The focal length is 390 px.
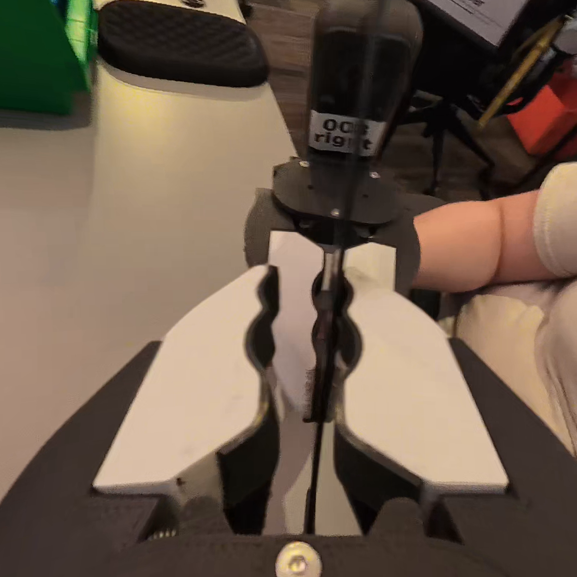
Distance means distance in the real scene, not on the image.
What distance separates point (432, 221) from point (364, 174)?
18.6 centimetres

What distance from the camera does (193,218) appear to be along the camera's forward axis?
329 millimetres

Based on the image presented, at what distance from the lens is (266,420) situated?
0.075 m

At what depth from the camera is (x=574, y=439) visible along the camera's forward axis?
11.56 inches

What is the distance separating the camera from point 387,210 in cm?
20.7

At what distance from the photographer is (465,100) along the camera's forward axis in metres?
1.355

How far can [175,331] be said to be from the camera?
0.320 feet

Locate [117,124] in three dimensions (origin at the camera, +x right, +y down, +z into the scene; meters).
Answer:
(-0.156, -0.150, 0.369)

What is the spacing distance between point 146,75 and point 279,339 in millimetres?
382

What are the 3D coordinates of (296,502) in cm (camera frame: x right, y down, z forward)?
(0.5, 12.7, 22.8)

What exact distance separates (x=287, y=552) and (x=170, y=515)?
0.88 inches

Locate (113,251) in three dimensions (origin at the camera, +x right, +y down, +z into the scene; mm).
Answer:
(-128, -26, 294)

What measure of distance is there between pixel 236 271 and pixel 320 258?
134 millimetres

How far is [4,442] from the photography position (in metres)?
0.213

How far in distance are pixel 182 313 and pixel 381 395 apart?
22.2 cm

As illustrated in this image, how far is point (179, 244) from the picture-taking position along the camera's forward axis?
312 millimetres

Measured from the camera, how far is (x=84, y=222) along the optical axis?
0.990 ft
